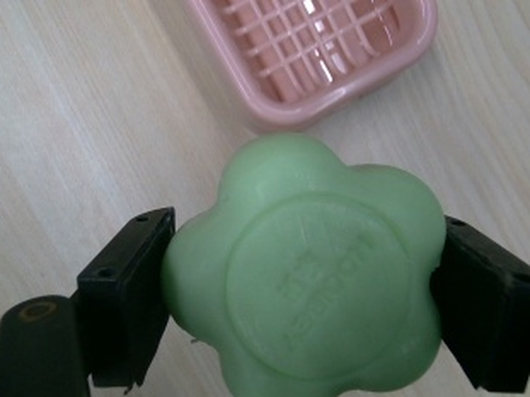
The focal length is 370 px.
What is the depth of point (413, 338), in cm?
7.6
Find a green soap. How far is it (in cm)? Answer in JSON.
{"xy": [299, 268], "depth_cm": 6.9}
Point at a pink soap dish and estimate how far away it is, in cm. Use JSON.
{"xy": [309, 51], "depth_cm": 15.7}
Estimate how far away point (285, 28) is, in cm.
15.6
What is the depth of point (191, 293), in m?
0.075
